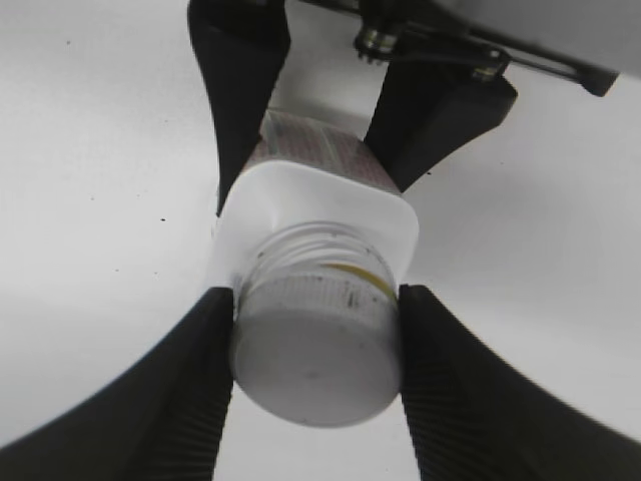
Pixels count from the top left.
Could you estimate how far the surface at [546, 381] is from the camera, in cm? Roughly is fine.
27 cm
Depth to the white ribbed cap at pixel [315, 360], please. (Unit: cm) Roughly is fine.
10 cm
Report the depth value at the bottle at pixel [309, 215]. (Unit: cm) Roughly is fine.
12 cm
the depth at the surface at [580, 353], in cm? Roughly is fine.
27 cm
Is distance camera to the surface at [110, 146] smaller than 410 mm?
yep
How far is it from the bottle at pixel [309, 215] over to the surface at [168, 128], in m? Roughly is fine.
0.11 m
